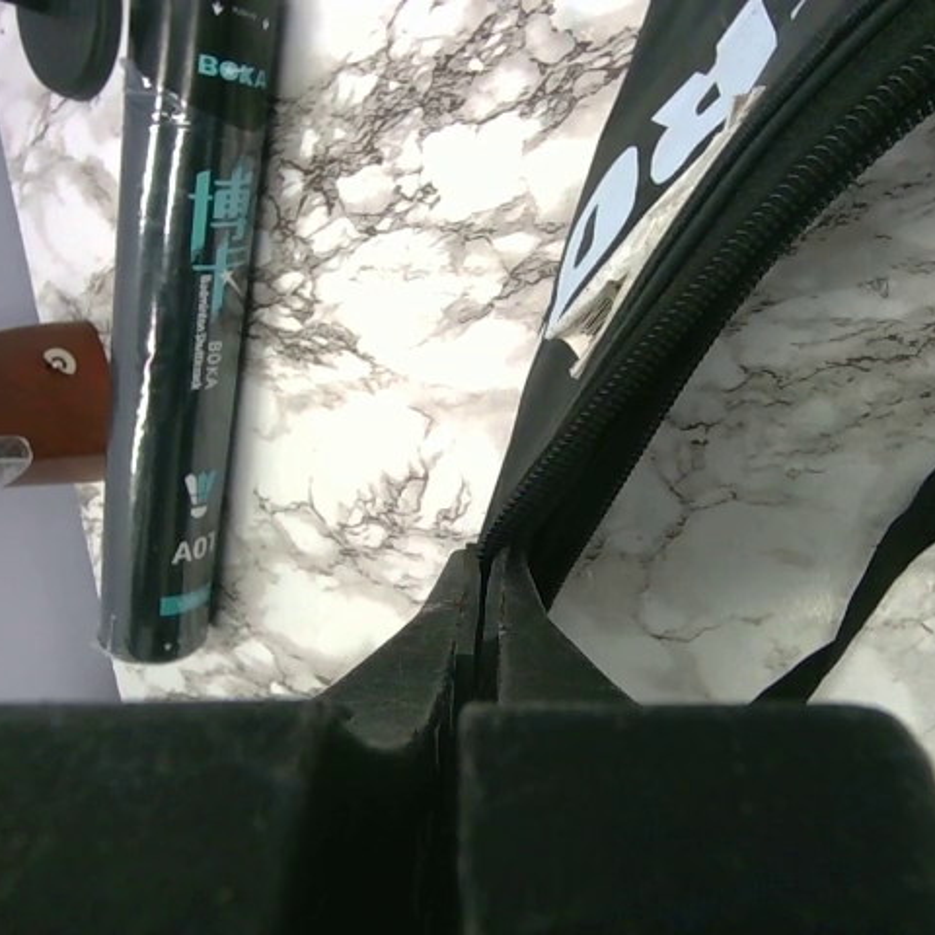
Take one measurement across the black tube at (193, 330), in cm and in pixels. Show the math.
Actual size ≈ 6.5 cm
Opposite edges: (115, 325), (241, 333)
Size in pixels = √((241 - 115)² + (333 - 325)²) = 126 px
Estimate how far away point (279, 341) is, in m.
0.433
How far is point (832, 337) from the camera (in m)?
0.261
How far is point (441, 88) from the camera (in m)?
0.338
